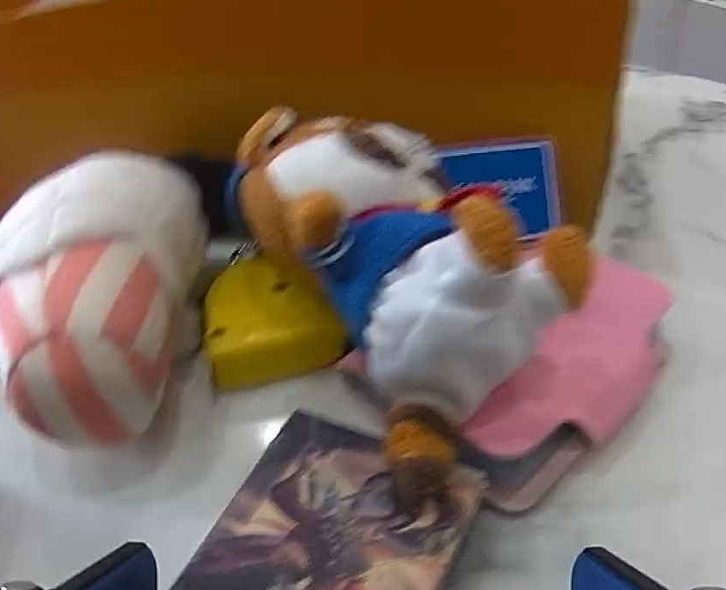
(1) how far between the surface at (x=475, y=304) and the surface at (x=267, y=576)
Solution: 3.1in
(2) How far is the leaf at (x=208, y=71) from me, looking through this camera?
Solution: Leaf not found
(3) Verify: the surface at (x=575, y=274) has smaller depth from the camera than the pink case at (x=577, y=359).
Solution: Yes
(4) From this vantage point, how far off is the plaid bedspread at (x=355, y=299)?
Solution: Not visible
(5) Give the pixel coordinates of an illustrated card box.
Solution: (x=317, y=567)
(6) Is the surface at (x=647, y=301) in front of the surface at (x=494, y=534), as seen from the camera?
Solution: No
